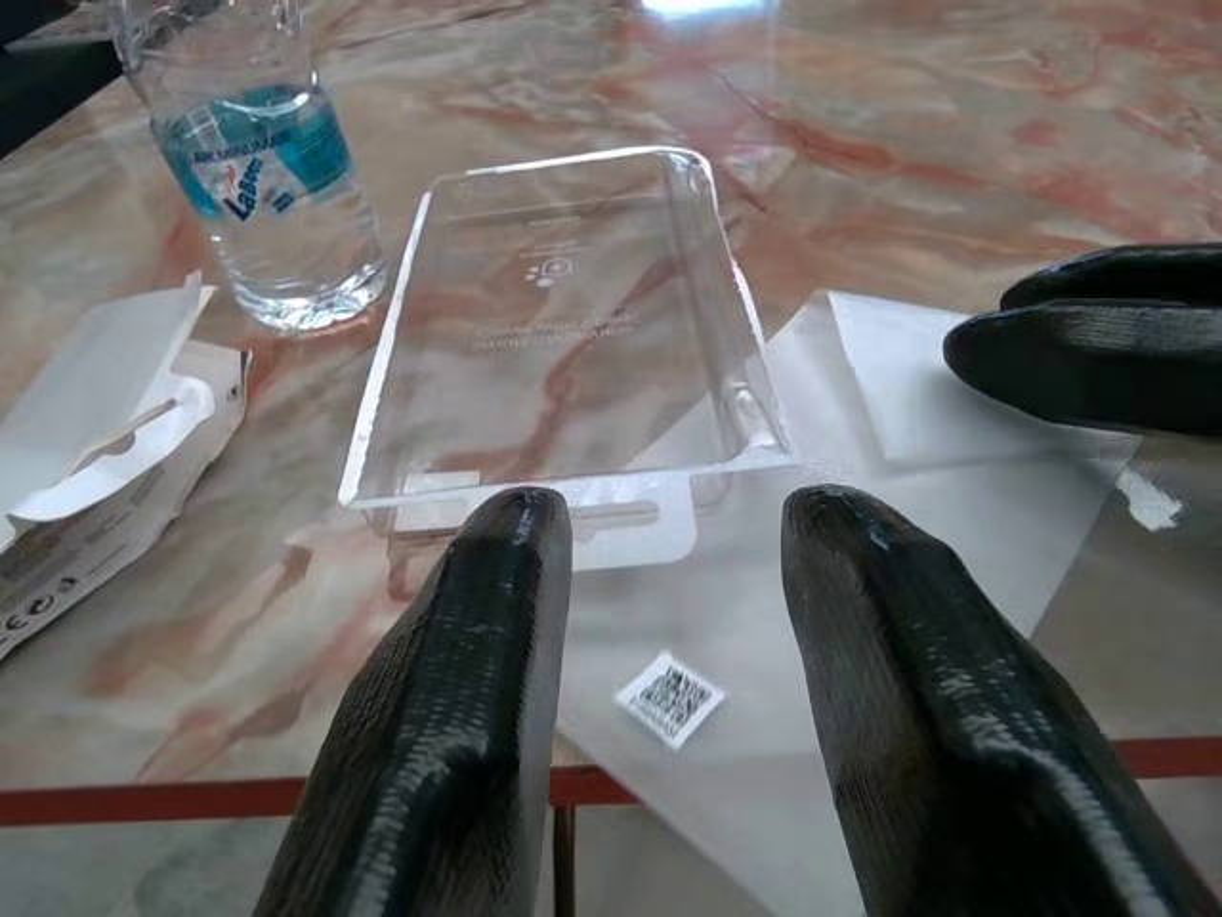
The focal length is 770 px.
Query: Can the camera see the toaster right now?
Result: No.
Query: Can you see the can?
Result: No.
